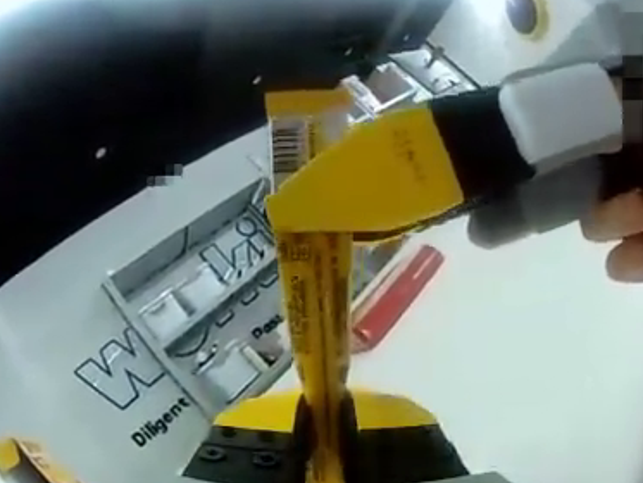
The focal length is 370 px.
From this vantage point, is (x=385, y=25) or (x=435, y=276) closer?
(x=435, y=276)

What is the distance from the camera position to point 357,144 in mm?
87

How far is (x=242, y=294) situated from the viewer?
9.506 feet

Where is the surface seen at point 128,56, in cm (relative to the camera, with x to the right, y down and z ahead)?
(-134.1, -124.0, 200.8)

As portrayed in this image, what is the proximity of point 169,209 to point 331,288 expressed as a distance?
3.197 meters

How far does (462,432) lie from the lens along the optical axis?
20.9cm

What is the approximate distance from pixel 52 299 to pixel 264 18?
2.822 m

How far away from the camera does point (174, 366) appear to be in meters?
2.188

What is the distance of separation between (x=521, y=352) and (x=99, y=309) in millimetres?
2787

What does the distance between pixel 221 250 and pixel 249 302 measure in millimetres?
511

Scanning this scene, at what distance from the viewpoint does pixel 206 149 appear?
138.15 inches

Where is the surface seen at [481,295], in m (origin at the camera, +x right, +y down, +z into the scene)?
(0.180, 0.063, 0.382)

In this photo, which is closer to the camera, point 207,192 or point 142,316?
point 142,316

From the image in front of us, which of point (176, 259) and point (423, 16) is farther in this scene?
point (423, 16)

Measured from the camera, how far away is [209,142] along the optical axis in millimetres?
3457

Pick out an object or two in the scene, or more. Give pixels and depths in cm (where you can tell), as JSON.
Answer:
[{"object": "pouch", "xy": [316, 323], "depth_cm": 9.3}, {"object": "smooth white worktop", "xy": [554, 357]}, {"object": "white panel", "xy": [54, 357], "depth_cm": 197.8}, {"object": "flat red packet", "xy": [395, 297], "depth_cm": 63.1}]

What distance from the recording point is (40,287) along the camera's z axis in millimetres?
2167

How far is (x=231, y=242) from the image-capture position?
3114 millimetres
